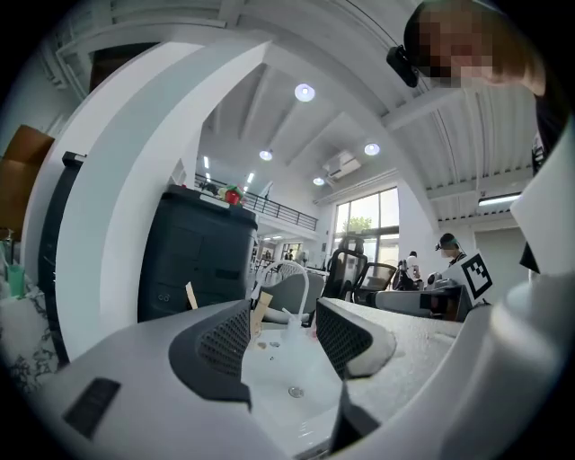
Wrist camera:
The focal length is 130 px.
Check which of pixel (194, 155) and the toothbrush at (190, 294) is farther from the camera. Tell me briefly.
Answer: Farther: pixel (194, 155)
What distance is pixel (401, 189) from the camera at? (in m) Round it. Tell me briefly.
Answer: Looks like 4.0 m.
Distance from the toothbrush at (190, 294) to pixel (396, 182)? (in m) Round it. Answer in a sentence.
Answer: I'd say 6.5 m.
